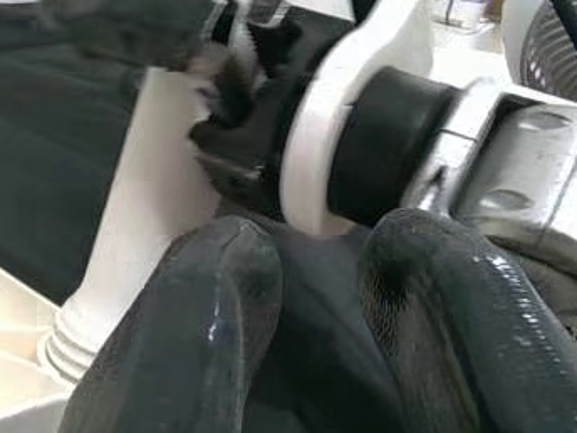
Operator: Determine whether the spot at pixel (220, 131) or the spot at pixel (499, 376) is closer to the camera.
Robot: The spot at pixel (499, 376).
Operator: Which one is closer to the lens, the spot at pixel (410, 266) or the spot at pixel (235, 61), in this image?
Robot: The spot at pixel (410, 266).
Operator: Say how far the spot at pixel (299, 185) is from the spot at pixel (359, 54). Give it in mm.
Robot: 40 millimetres.
Operator: What is the distance between the camera and the spot at pixel (212, 260) (mm)?
Robot: 81 millimetres.
Operator: how far is the spot at pixel (499, 376) from the spot at pixel (235, 61) in real life
Give it in mm.
Robot: 142 millimetres.
